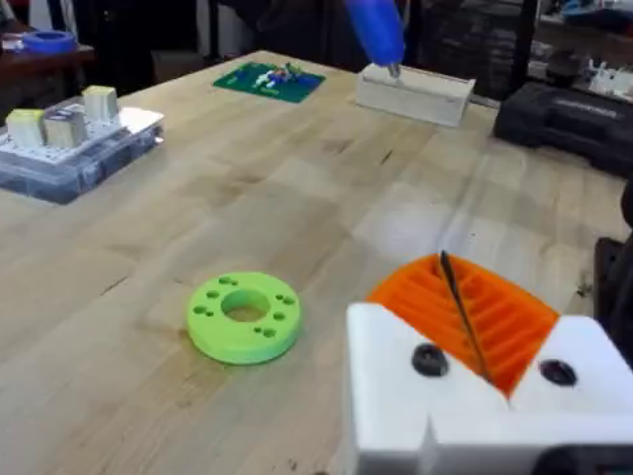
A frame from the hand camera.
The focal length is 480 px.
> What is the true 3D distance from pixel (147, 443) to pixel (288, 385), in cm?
10.0cm
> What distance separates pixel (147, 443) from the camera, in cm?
30.3cm
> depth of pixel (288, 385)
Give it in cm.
34.8cm
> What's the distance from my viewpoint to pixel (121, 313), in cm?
39.3cm
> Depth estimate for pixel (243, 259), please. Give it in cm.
46.6cm
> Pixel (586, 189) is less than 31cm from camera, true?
no
